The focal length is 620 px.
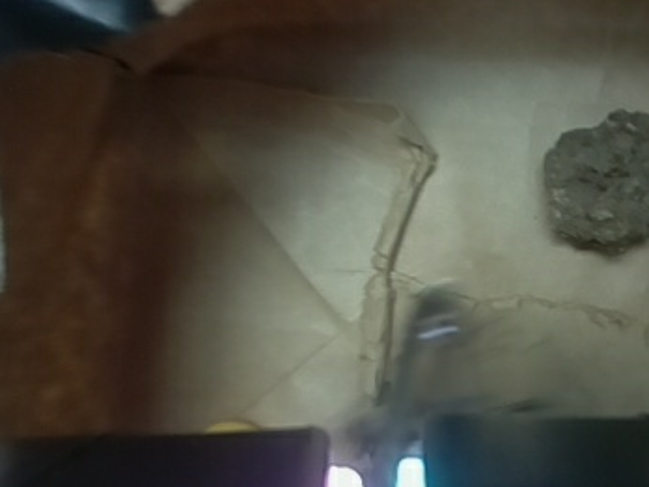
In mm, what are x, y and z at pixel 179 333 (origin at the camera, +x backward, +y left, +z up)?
(-200, 47, -29)

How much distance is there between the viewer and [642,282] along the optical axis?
17.1 cm

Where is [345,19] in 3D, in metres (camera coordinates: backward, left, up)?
(-0.181, -0.006, 0.066)

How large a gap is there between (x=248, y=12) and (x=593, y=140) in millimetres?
104

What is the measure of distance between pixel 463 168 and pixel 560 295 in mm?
47

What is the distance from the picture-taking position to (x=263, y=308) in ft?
0.637

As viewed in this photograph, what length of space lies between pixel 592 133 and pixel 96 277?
0.155 m

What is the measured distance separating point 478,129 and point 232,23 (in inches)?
3.13

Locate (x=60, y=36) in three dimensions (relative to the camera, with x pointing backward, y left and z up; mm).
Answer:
(-93, 40, 31)

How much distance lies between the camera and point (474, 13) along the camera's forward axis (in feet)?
0.566

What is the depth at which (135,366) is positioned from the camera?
203 millimetres

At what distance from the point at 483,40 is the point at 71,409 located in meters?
0.170

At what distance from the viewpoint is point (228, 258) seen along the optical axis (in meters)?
0.196

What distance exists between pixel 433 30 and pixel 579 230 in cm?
7.1

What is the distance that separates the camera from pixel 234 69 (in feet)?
0.633

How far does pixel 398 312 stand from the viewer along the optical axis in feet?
0.611

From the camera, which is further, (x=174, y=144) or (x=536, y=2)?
(x=174, y=144)

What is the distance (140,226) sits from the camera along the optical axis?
0.202m

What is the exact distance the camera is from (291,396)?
192 millimetres

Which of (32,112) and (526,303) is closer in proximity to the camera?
(32,112)
